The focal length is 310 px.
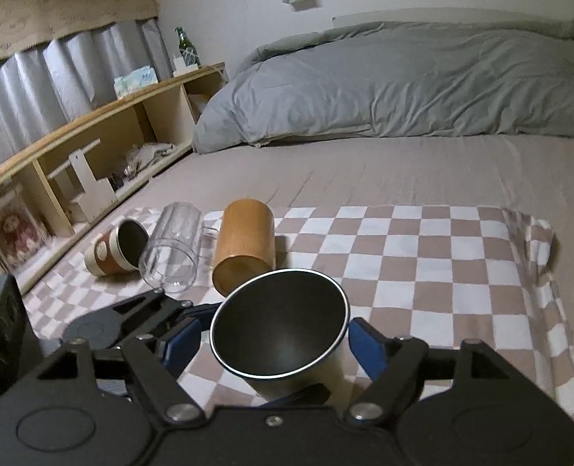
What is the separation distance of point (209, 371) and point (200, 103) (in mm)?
1325

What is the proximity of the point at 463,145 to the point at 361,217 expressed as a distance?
0.518 metres

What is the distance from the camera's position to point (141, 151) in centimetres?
105.5

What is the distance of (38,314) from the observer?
0.416 metres

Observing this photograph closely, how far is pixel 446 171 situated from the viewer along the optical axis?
62.8 cm

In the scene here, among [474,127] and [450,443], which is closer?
[450,443]

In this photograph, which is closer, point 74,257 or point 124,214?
point 74,257

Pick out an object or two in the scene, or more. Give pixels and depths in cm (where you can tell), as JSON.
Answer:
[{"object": "checkered cloth", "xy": [417, 265], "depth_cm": 31.6}, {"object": "grey duvet", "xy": [417, 80], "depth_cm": 81.2}, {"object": "low shelf", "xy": [82, 156]}, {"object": "brown-banded cup", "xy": [120, 248], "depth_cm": 40.6}, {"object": "wooden cup", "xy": [243, 244], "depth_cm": 32.0}, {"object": "clear glass", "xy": [174, 248]}]

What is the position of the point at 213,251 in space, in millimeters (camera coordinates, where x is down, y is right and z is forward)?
(26, -106, 439)

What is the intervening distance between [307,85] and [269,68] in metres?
0.217

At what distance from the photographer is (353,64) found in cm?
92.1

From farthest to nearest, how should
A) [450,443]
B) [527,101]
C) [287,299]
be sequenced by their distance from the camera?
[527,101] → [287,299] → [450,443]

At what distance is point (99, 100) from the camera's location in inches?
42.24

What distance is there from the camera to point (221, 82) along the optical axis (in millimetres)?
1384

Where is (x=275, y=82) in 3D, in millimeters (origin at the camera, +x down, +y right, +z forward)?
(-523, -36, 994)

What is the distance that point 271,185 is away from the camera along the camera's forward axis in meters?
0.773

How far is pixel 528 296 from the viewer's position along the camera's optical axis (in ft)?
0.787

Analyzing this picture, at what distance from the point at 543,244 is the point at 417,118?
1.976 ft
